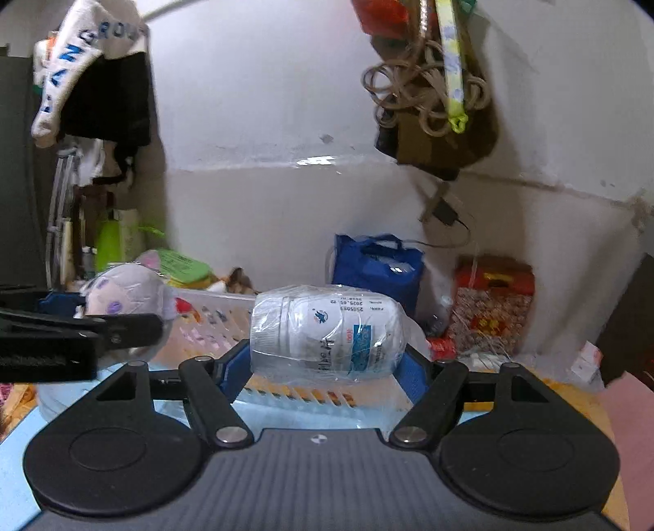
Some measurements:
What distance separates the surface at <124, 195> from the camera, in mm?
1053
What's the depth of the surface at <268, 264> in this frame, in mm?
1014
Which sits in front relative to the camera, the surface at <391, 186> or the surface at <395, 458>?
surface at <395, 458>
